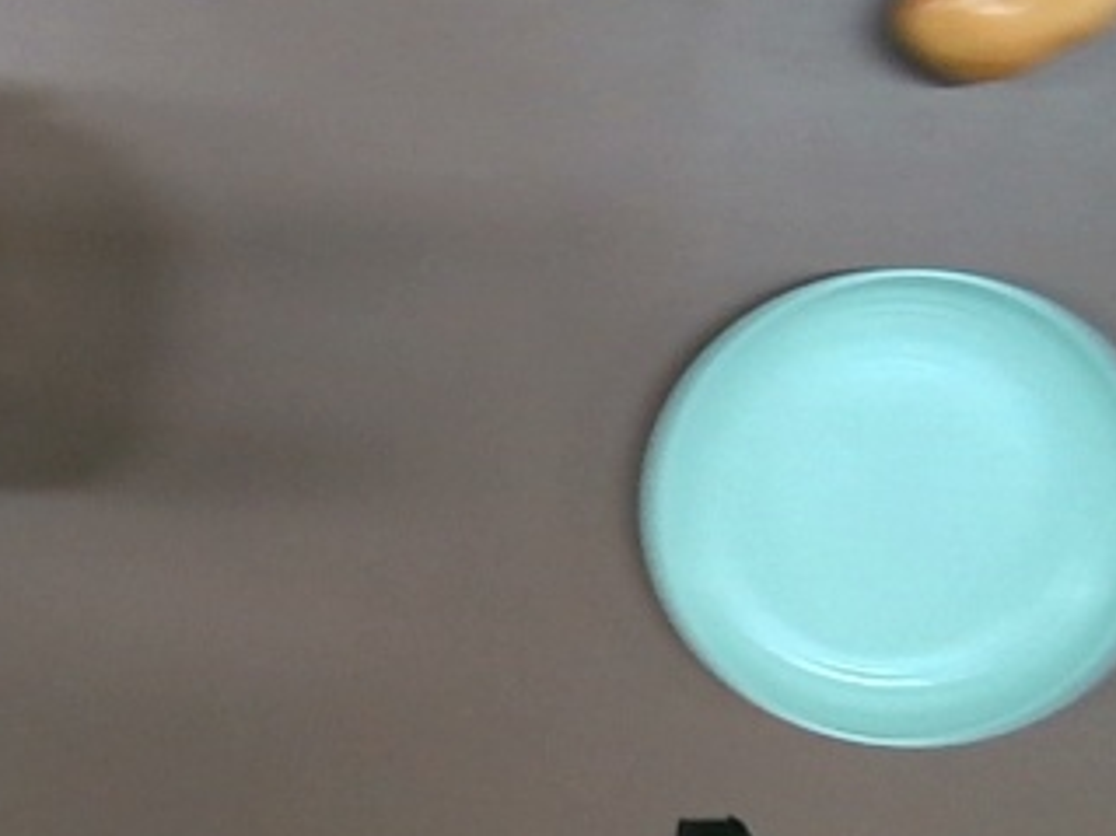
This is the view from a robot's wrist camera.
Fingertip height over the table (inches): 17.0
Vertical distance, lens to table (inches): 22.6
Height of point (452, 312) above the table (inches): 0.0
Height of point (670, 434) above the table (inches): 0.7
